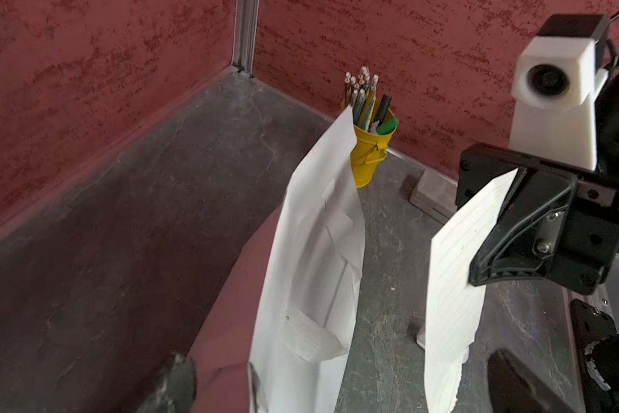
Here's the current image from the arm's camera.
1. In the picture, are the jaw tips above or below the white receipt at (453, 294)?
below
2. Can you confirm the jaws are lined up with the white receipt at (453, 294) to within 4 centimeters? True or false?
false
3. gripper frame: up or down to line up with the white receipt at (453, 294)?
down
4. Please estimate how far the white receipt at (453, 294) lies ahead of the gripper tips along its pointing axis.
63 millimeters
